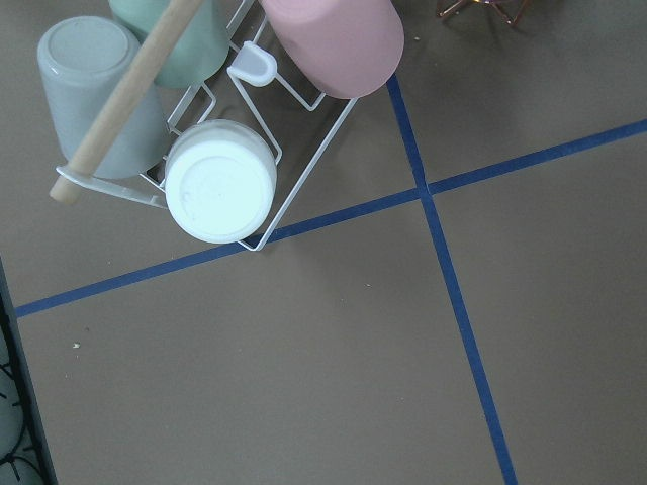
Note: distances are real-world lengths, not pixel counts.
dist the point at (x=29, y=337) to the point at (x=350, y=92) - 37.4 cm
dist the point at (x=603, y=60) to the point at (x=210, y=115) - 33.5 cm
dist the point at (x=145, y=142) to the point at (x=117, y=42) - 6.7 cm
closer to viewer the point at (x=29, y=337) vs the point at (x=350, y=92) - The point at (x=350, y=92)
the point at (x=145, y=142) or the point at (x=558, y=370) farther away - The point at (x=558, y=370)
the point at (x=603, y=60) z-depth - 38.3 cm
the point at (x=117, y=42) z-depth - 28.1 cm
